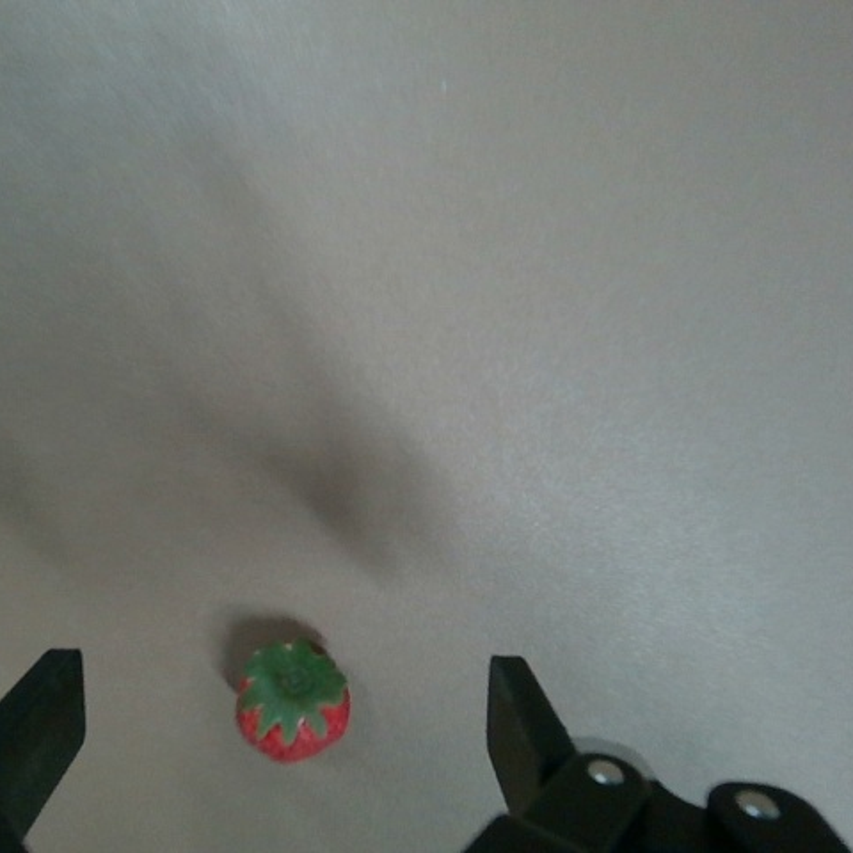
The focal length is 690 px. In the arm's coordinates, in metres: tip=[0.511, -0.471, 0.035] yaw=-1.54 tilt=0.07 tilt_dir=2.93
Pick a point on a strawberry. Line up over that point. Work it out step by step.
Strawberry: at (292, 692)
Where the gripper would land: (298, 623)
Offset right in the image ~ 0.000 m
Offset up in the image ~ -0.014 m
Image right, in the arm's axes = (cos(yaw), sin(yaw)) = (cos(-1.54), sin(-1.54)) = (0.031, -1.000)
Image up, in the arm's axes = (-sin(yaw), cos(yaw)) = (1.000, 0.031)
Move = offset right * image right + offset up * image up = 0.000 * (0.031, -1.000) + (-0.014) * (1.000, 0.031) = (-0.014, 0.000) m
New position = tip + move = (0.511, -0.471) + (-0.014, 0.000) = (0.497, -0.471) m
Length of the move = sqrt((-0.014)**2 + 0.000**2) = 0.014 m
Already lined up (within 0.02 m)? 0.014 < 0.02, so yes
